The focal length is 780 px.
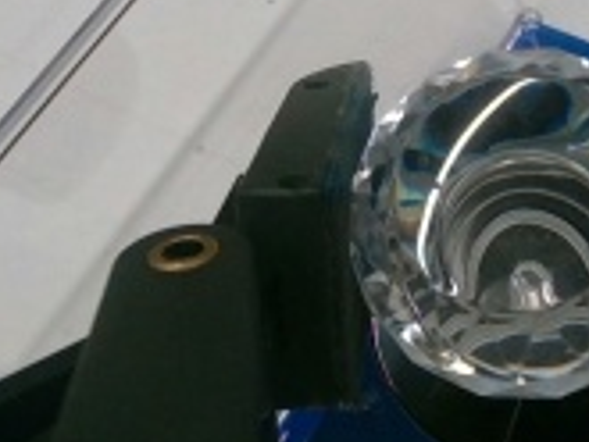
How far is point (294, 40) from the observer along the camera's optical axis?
0.778 feet

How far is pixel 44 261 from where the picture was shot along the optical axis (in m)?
0.233

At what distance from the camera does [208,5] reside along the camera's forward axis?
0.253 m

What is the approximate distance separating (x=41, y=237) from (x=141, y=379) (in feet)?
0.587

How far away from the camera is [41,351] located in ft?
0.728

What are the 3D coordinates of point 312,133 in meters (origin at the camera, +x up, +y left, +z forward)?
(0.010, -0.002, 0.093)

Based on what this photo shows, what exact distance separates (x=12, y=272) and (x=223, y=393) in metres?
0.184

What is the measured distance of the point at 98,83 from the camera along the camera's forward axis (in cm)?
25.3

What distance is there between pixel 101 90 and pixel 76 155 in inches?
0.86

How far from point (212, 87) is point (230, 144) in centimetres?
2.2

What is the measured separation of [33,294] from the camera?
23.0 cm

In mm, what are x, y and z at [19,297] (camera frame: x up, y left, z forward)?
(-20, 72, 231)

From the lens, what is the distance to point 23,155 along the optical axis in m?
0.251

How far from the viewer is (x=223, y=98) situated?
23.7 cm

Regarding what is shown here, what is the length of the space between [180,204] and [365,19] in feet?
0.251

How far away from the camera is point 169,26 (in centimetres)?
25.4

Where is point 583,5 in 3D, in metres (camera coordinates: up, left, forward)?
(0.063, -0.083, 0.211)
